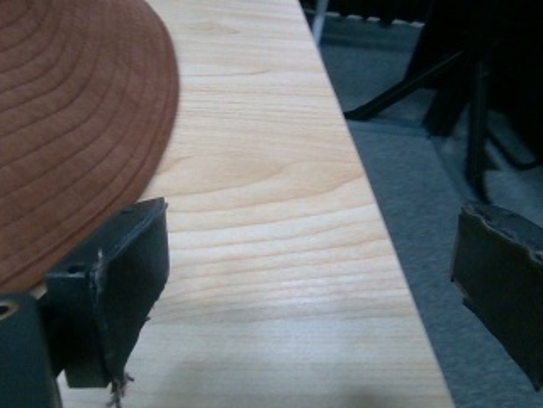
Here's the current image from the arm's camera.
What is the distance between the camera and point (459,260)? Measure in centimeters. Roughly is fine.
Approximately 9 cm
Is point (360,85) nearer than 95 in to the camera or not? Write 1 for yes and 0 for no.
1
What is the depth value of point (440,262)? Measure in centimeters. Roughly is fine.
Approximately 94 cm
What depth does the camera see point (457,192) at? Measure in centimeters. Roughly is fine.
Approximately 113 cm
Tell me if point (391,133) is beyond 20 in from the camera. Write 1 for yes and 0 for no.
1
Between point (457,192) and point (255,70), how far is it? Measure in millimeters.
Approximately 1054 mm
